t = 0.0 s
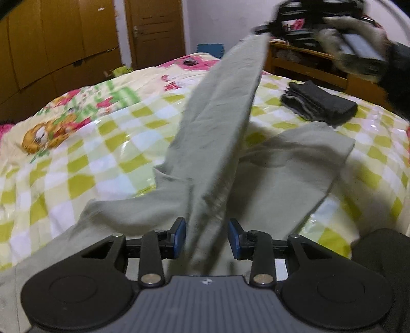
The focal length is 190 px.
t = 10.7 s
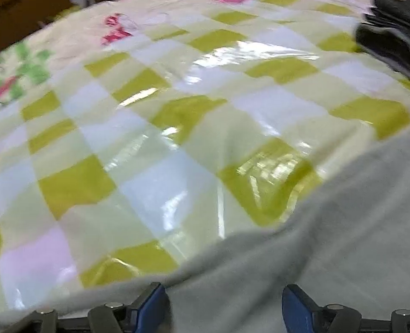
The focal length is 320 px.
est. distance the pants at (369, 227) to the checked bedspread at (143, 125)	0.203m
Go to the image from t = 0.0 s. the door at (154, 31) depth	2.042m
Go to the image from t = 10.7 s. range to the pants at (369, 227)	0.148m
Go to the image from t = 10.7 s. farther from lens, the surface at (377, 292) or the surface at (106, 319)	the surface at (377, 292)
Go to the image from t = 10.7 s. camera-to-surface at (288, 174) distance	0.193m
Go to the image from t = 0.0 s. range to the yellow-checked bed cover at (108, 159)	0.359m
